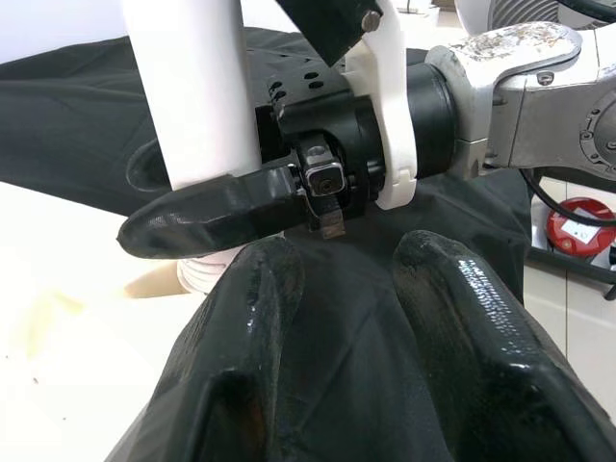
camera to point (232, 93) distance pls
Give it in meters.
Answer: That's 0.125 meters.
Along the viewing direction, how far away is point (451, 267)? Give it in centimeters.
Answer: I'd say 7.3 centimeters.
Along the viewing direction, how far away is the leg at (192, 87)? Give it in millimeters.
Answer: It's about 119 millimeters away.
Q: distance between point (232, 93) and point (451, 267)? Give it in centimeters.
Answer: Roughly 9.0 centimeters.
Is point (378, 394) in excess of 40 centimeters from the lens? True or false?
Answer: False.
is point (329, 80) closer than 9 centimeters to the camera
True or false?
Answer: False.
